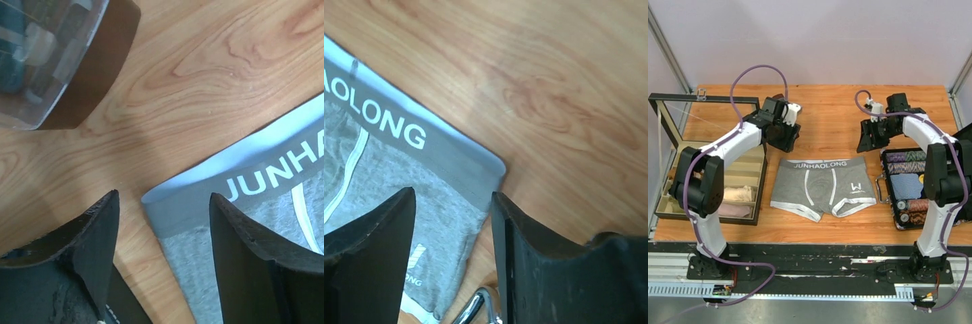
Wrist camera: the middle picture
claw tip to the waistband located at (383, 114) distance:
4.2 inches.
